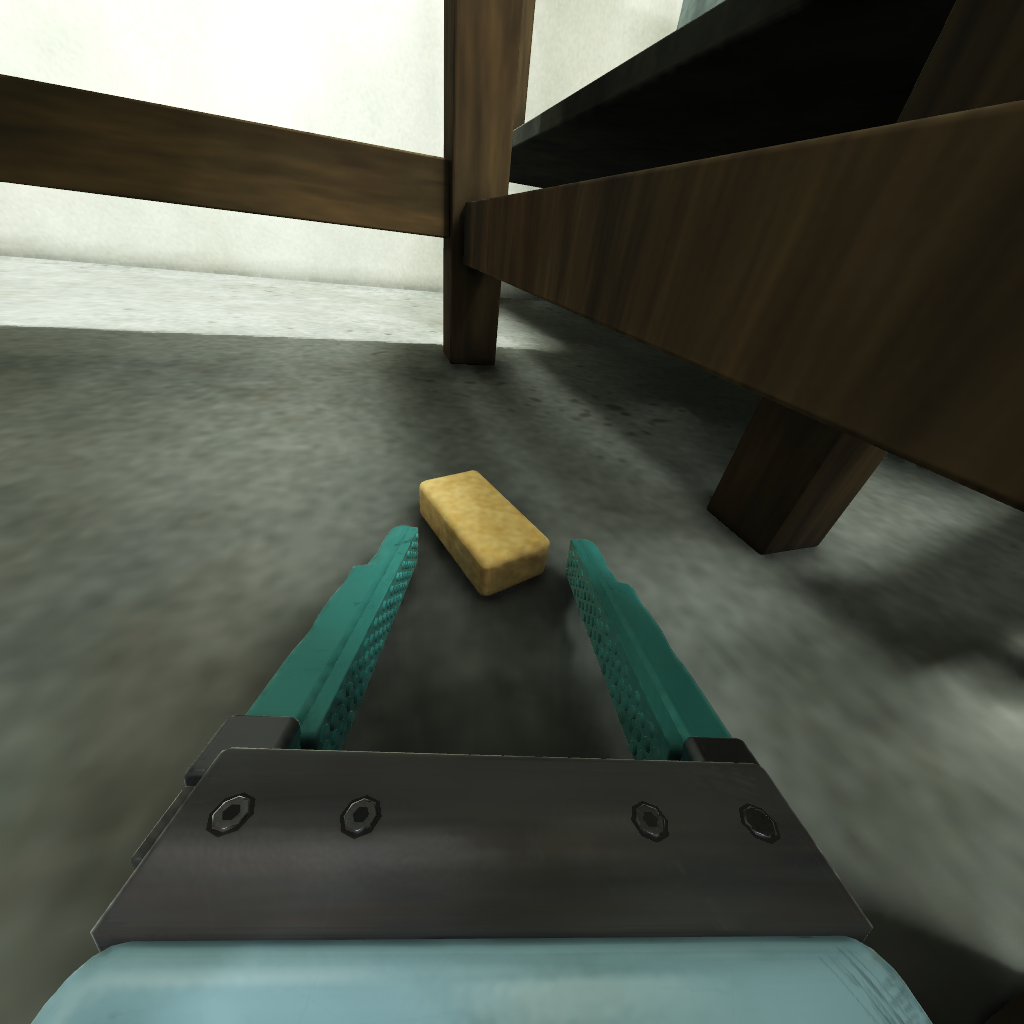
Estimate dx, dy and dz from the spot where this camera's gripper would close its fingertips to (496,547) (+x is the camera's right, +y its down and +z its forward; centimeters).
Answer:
(0.1, -0.2, -1.0)

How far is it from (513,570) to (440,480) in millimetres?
65

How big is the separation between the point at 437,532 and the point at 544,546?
55 mm

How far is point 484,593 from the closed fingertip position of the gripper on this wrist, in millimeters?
19

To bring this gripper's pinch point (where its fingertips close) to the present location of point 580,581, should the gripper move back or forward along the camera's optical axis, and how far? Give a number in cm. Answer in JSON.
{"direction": "back", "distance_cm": 2.3}

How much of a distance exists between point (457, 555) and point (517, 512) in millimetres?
34

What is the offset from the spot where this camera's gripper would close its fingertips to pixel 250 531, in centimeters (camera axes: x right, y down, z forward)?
(-11.7, -0.7, 1.4)

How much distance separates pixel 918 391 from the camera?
6.8 centimetres

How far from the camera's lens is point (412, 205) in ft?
1.18

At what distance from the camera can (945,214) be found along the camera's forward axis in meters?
0.06

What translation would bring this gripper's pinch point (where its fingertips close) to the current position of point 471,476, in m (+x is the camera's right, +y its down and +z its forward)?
(-0.014, -0.036, 0.034)

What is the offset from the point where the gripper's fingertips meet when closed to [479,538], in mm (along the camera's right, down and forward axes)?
(-6, -6, -6)

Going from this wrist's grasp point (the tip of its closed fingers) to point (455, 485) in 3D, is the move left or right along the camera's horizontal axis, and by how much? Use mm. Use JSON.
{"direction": "left", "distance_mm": 21}

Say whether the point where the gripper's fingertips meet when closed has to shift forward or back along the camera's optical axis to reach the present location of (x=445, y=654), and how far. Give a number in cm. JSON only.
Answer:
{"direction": "back", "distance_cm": 2.8}

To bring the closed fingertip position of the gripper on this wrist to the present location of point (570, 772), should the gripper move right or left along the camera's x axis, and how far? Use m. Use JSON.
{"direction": "right", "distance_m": 0.016}

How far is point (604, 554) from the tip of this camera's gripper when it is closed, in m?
0.06

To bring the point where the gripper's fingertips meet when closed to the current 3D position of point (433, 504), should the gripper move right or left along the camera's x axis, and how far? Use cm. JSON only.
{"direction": "left", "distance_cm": 3.0}

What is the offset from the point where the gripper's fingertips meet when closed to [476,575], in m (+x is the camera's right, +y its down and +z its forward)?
(-0.007, 0.010, -0.009)

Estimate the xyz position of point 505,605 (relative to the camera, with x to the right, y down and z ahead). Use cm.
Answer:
(-0.3, 4.0, 16.1)

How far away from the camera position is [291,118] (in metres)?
0.72
